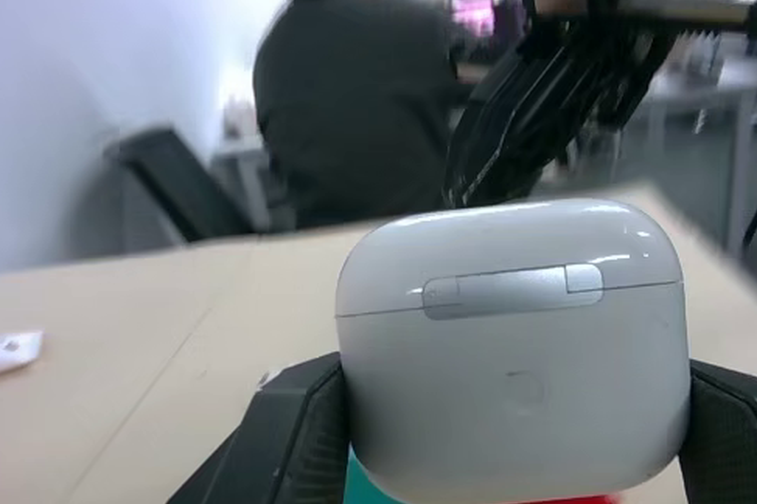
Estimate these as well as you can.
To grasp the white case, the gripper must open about 5.1 cm.
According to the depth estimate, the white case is 9.0 cm from the camera.
